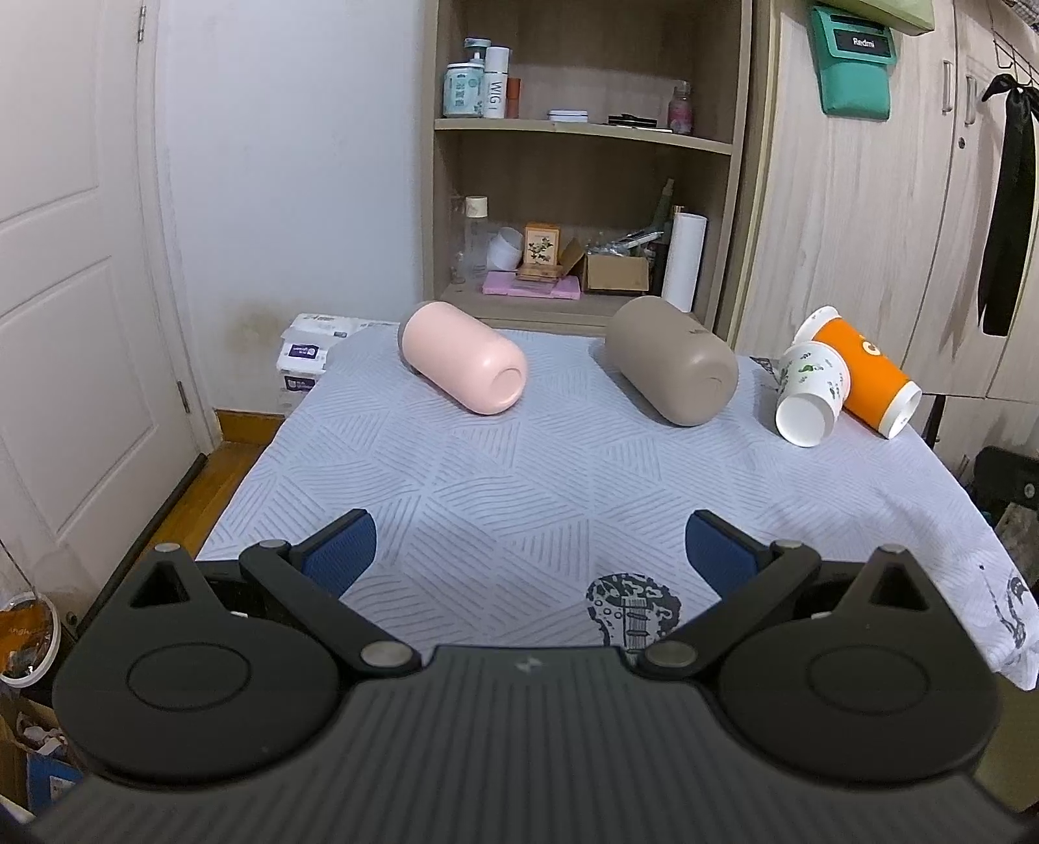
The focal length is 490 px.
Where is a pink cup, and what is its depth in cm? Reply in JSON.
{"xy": [465, 367], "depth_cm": 34.6}
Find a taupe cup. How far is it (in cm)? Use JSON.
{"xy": [676, 367], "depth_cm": 34.4}
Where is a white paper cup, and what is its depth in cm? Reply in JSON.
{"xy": [812, 393], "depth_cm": 33.8}
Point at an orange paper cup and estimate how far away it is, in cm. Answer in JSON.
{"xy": [863, 377], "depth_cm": 38.1}
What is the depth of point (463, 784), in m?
0.04
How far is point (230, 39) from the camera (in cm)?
76.9
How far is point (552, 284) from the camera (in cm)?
86.1
